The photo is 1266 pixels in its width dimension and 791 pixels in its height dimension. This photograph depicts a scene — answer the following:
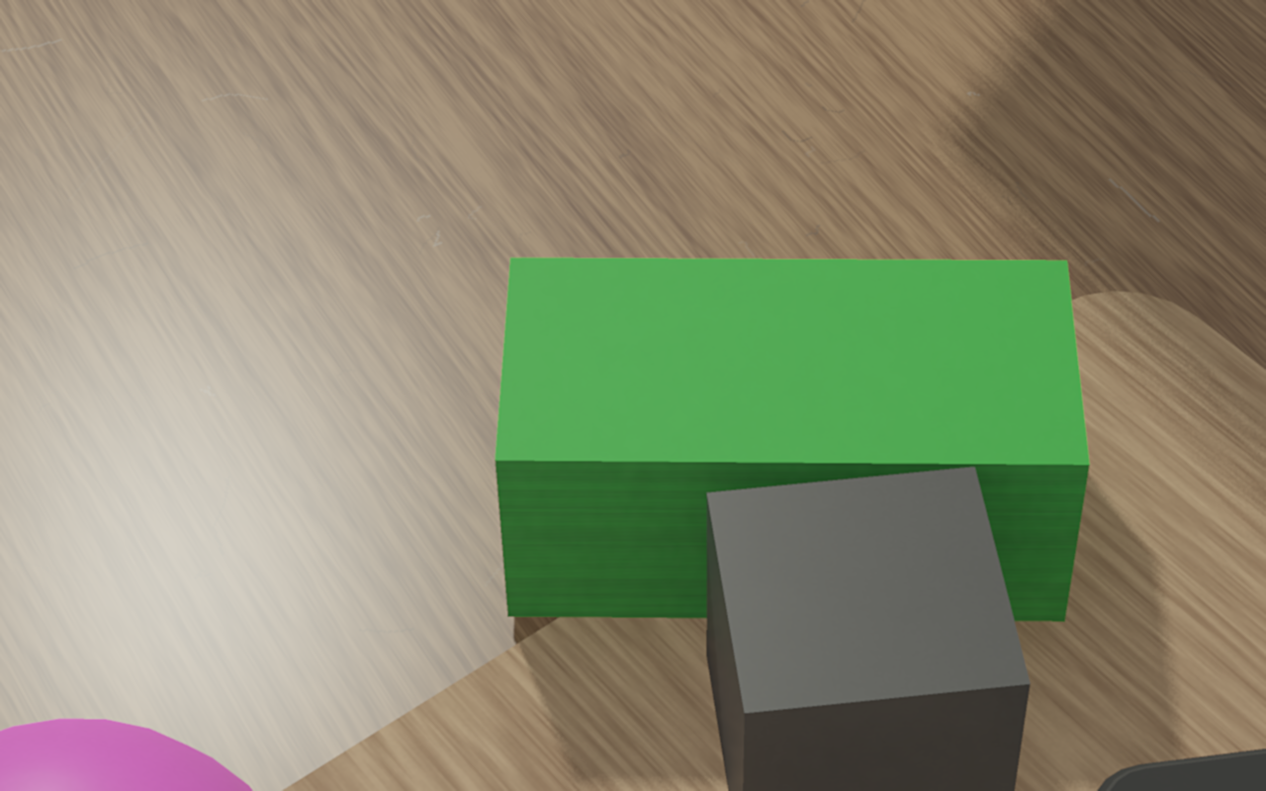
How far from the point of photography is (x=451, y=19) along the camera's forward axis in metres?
0.558

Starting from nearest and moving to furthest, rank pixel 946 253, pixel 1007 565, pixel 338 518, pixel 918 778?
pixel 918 778 → pixel 1007 565 → pixel 338 518 → pixel 946 253

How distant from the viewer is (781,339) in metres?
0.441

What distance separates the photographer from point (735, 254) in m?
0.512

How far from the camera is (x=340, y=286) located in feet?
1.668

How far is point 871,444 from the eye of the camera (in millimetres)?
426

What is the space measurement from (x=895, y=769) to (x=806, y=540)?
0.117 feet

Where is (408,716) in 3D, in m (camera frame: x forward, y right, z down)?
(0.441, -0.035, 0.050)

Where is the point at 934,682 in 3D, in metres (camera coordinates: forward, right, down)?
(0.394, 0.042, 0.040)

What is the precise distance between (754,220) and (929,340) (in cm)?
8.5

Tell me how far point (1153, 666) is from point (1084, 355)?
6.7cm

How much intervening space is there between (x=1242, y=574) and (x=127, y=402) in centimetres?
19.2

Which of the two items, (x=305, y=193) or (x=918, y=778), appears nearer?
(x=918, y=778)

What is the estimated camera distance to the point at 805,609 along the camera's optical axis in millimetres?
403

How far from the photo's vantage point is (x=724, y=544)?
0.411m

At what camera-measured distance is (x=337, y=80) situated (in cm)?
54.6

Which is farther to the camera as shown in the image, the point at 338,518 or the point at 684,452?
the point at 338,518

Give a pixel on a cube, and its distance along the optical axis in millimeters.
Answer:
[862, 637], 399 millimeters
